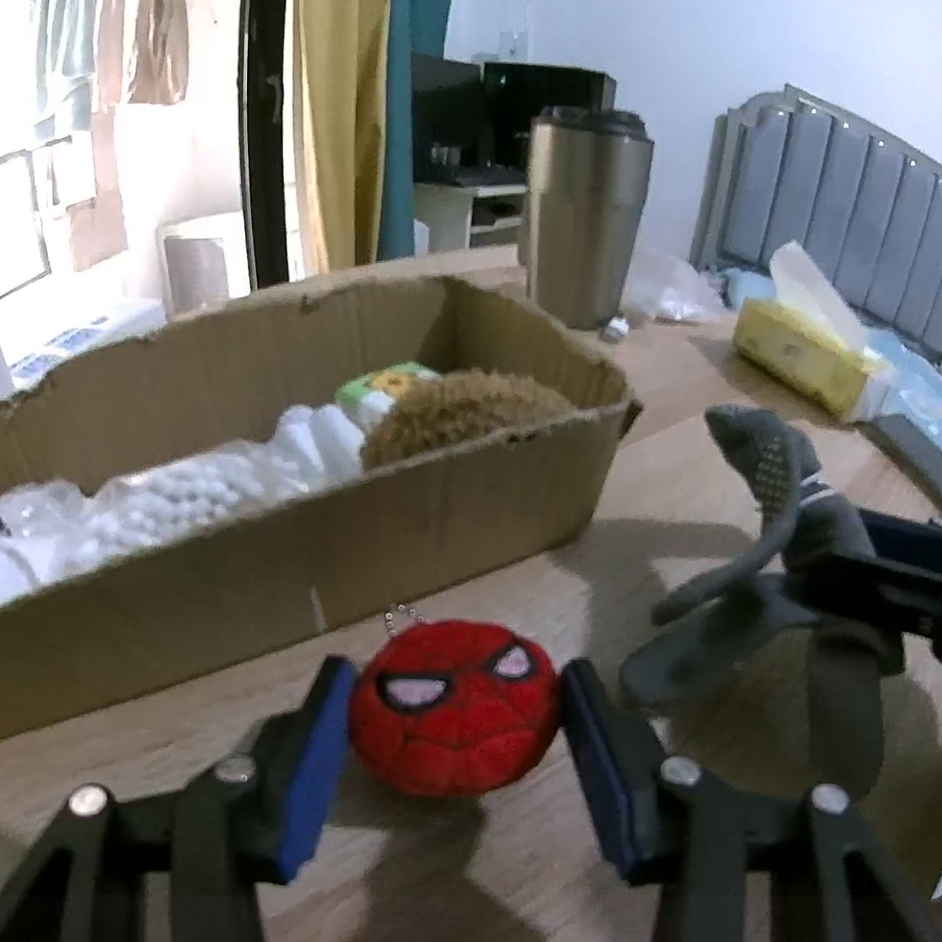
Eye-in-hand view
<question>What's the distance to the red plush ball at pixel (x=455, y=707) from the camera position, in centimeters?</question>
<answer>10.5cm</answer>
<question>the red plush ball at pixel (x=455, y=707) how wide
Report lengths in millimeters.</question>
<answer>46mm</answer>
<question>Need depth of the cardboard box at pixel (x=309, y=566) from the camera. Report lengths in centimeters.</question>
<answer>13.3cm</answer>
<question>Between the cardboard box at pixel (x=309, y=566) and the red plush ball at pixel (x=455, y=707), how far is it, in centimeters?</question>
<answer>5.5cm</answer>
